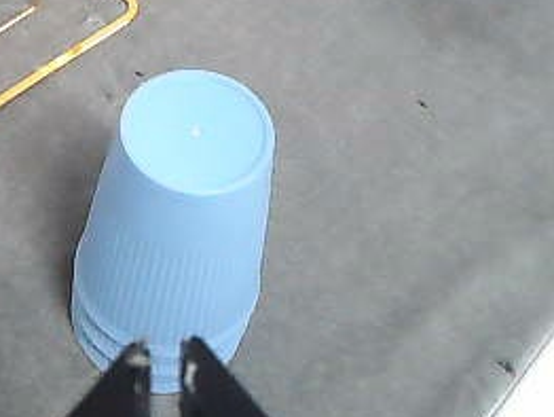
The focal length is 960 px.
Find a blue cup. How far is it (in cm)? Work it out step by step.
Location: (172, 244)
Edge pixels: (93, 203), (260, 256)
Size in the image = √((260 - 93)² + (256 - 203)²) = 175 px
Physical size ≈ 7.2 cm
Distance = focal length × physical size / size in the image = 960 × 7.2 / 175 = 39.5 cm
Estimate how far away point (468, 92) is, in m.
0.571
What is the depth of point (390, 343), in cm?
47.0
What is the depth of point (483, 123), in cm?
55.8
